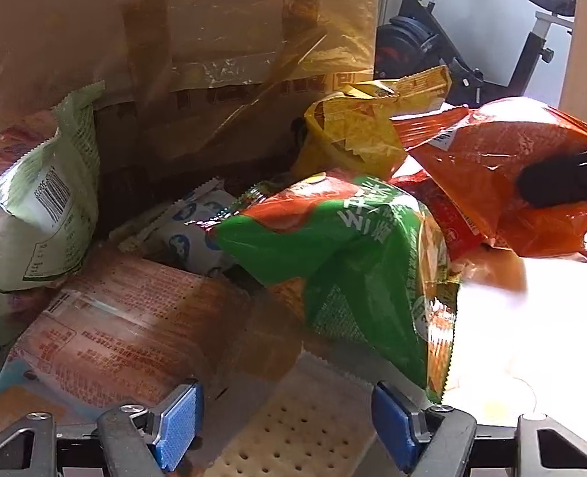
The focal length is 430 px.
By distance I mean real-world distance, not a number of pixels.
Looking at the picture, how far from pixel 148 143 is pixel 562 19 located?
4.714 ft

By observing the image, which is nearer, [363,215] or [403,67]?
[363,215]

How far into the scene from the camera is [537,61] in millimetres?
1254

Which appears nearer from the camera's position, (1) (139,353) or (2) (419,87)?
(1) (139,353)

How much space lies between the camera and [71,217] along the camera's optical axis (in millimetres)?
189

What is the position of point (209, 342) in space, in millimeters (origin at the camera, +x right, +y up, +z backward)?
(-35, -43, -171)

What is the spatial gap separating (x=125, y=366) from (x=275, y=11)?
0.25 metres

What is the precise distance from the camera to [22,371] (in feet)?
0.59

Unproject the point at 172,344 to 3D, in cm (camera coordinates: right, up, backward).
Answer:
(-4.9, -4.2, -16.4)

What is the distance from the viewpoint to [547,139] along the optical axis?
159mm

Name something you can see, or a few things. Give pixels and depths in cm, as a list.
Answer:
- big brown paper bag (181, 43): 25.6 cm
- cracker pack (289, 450): 16.1 cm
- green bag (352, 272): 17.8 cm
- reddish wrapped pack (123, 335): 16.5 cm

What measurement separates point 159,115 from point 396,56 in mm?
1626

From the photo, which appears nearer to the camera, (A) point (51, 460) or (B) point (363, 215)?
(A) point (51, 460)

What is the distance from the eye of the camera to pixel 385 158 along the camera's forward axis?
0.28m

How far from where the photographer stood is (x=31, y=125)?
207 millimetres

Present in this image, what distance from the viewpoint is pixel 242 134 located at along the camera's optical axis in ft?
1.03

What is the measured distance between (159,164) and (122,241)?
0.201 ft

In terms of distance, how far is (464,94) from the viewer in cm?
139.6
